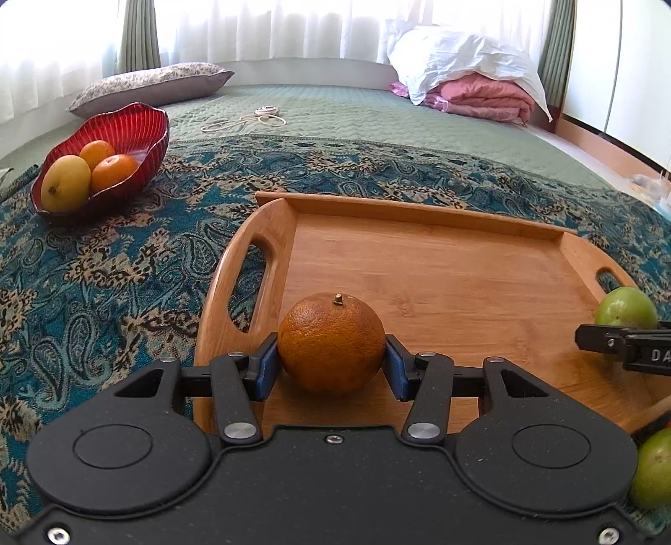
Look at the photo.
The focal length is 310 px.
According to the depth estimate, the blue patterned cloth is 21.8 cm from the camera.
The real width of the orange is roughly 4.6 cm.
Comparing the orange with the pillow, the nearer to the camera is the orange.
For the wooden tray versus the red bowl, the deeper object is the red bowl.
